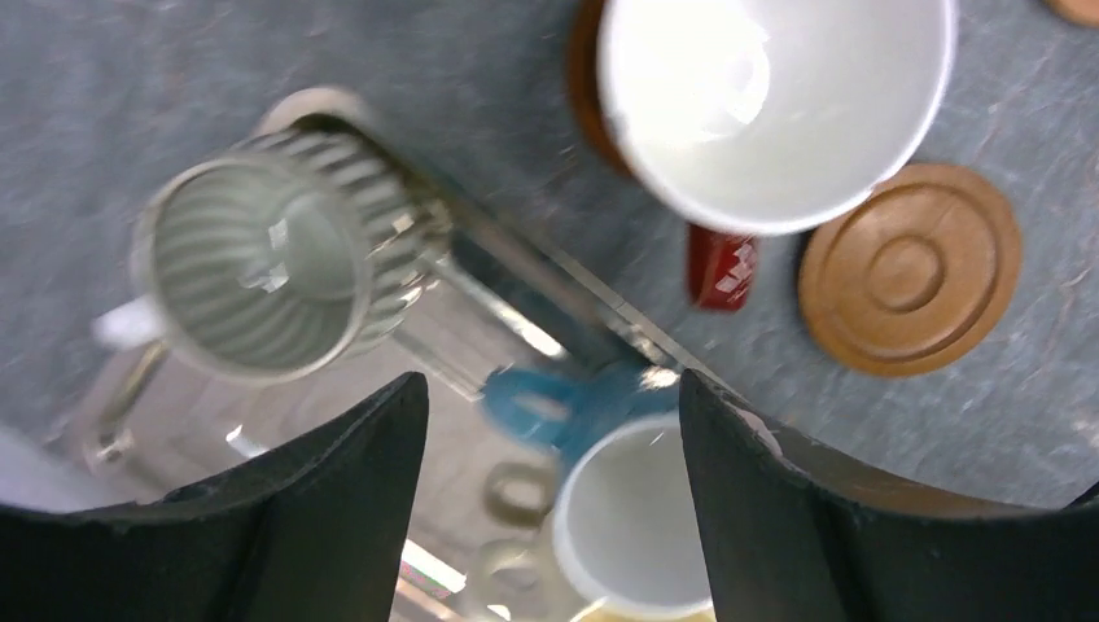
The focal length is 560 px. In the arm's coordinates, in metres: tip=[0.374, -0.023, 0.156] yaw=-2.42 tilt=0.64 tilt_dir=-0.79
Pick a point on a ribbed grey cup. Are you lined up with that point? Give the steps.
Ribbed grey cup: pixel (259, 266)
Spot straight below the gripper: (565, 283)
Gap right in the picture ≈ -0.152 m
Gap up in the picture ≈ 0.011 m
Picture right, in the arm's axes = (cos(yaw), sin(yaw)) = (cos(-2.42), sin(-2.42)) = (-0.751, -0.661)
Picture up, in the arm's axes = (-sin(yaw), cos(yaw)) = (0.661, -0.751)
Move = gap right × picture right + gap up × picture up = -0.152 × (-0.751, -0.661) + 0.011 × (0.661, -0.751) = (0.121, 0.092) m
Goal = tip + move = (0.374, -0.023) + (0.121, 0.092) = (0.495, 0.069) m
Length of the move = √(0.121² + 0.092²) = 0.152 m
Lined up (within 0.02 m)? 0.152 ≥ 0.02, so no
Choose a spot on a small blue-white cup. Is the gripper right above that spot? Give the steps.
Small blue-white cup: pixel (635, 518)
Spot straight below the gripper: (565, 283)
Gap right in the picture ≈ 0.031 m
Gap up in the picture ≈ -0.079 m
Picture right, in the arm's axes = (cos(yaw), sin(yaw)) = (cos(-2.42), sin(-2.42)) = (-0.751, -0.661)
Picture up, in the arm's axes = (-sin(yaw), cos(yaw)) = (0.661, -0.751)
Move = gap right × picture right + gap up × picture up = 0.031 × (-0.751, -0.661) + (-0.079) × (0.661, -0.751) = (-0.075, 0.039) m
Goal = tip + move = (0.374, -0.023) + (-0.075, 0.039) = (0.299, 0.016) m
Length of the move = √((-0.075)² + 0.039²) = 0.085 m
Lined up (within 0.02 m)? 0.085 ≥ 0.02, so no
